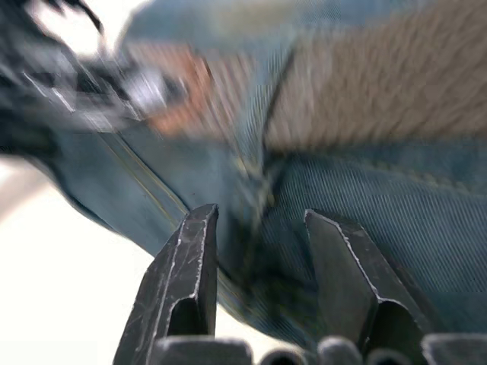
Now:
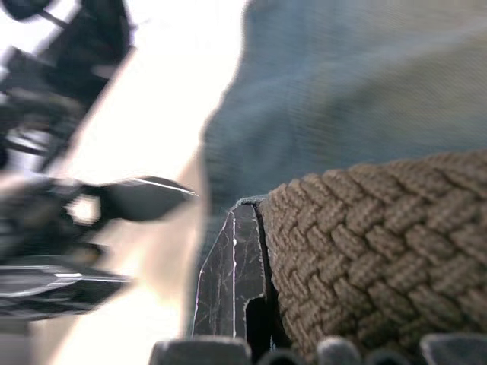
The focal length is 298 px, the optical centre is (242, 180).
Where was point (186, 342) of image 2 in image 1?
on the gripper
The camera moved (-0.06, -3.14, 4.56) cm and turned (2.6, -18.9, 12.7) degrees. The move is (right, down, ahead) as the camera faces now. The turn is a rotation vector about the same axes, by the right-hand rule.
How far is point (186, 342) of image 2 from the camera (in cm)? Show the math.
Same point in image 1: it moves with the camera, so can't triangulate
Estimated depth ≈ 4.9 cm
